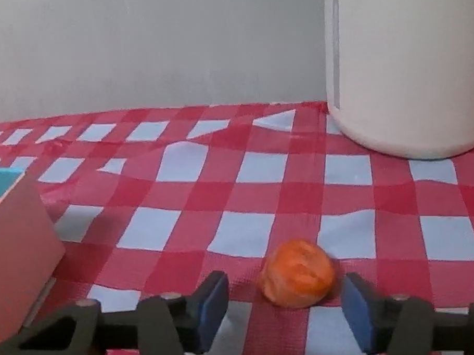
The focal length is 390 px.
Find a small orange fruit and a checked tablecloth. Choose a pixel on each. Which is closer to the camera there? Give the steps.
Small orange fruit: pixel (296, 273), depth ≈ 15.5 cm
Checked tablecloth: pixel (452, 231), depth ≈ 19.2 cm
Depths: 15.5 < 19.2
Closer: small orange fruit
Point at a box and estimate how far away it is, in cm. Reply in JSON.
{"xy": [4, 246], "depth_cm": 14.3}
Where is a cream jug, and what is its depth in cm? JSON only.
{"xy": [415, 12], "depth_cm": 19.4}
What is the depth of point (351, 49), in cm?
22.8
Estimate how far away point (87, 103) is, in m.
0.40
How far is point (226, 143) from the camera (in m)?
0.28
